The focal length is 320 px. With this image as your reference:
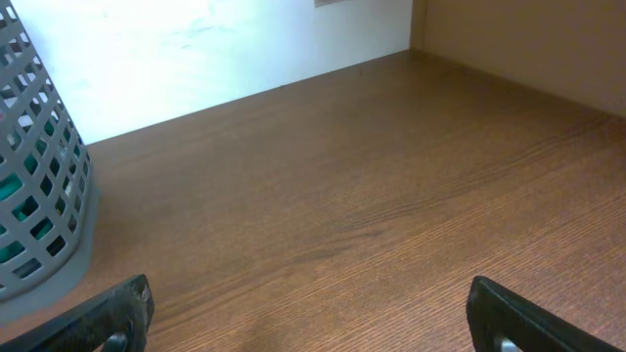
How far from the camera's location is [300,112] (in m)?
0.540

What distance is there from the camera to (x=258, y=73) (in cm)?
61.0

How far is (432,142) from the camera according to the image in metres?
0.422

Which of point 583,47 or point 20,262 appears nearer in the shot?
point 20,262

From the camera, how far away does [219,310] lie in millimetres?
268

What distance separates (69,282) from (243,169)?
219 mm

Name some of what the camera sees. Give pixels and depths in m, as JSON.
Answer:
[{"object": "tan side panel", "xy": [528, 40], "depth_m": 0.493}]

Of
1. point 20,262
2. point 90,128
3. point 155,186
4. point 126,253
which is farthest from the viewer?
point 90,128

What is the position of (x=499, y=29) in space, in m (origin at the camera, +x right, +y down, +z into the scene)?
(0.319, -0.244, 0.529)

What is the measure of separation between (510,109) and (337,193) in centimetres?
30.5

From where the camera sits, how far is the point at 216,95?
59.8cm

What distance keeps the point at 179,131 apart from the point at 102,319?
51.4 cm

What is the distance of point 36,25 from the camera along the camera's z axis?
1.449 feet

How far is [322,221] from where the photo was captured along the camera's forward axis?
13.14 inches

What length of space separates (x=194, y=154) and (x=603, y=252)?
482 mm

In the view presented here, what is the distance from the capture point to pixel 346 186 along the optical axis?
0.373 m

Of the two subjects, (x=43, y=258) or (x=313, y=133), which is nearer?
(x=43, y=258)

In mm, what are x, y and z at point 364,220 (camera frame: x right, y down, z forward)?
(56, 47, 328)
